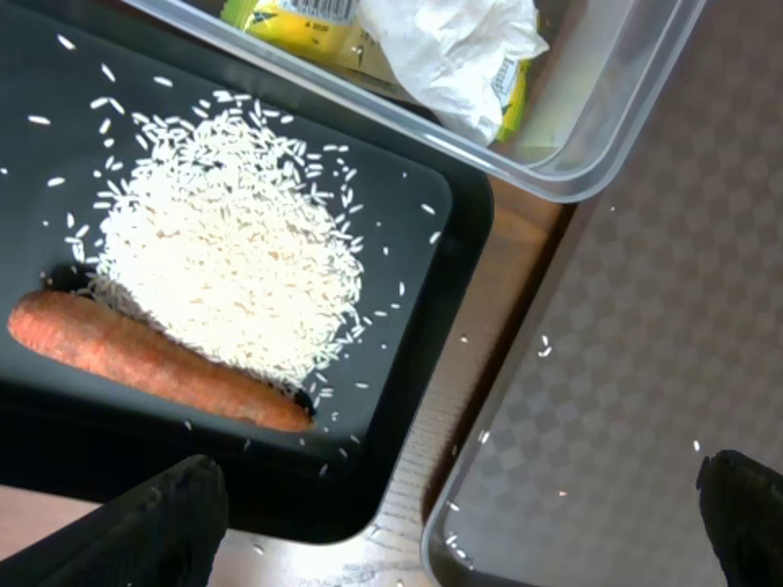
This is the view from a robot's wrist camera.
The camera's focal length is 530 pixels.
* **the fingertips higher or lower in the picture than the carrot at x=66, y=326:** lower
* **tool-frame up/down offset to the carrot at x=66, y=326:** down: 3 centimeters
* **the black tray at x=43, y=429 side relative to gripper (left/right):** left
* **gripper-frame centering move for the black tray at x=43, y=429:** left: 19 centimeters / down: 9 centimeters
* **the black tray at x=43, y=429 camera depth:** 24 centimeters
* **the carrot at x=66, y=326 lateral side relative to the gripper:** left
